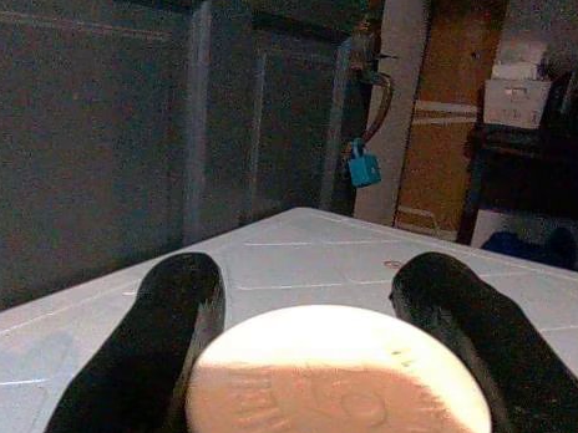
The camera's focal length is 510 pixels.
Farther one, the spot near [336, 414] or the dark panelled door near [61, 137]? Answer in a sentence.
The dark panelled door is further away.
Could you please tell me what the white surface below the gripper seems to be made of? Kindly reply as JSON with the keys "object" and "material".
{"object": "white surface", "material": "plastic"}
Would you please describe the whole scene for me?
Two black gripper fingers reach over a white surface, with a pale, rounded object with raised lettering between them in the foreground. Behind the surface is a dark grey panelled door, with a blue padlock hanging near its edge. In the dim background on the right there is a brown panel and a pale box resting on a dark piece of furniture.
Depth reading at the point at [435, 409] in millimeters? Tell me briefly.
About 62 millimetres.
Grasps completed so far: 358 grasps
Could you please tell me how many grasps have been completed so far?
358 grasps so far.
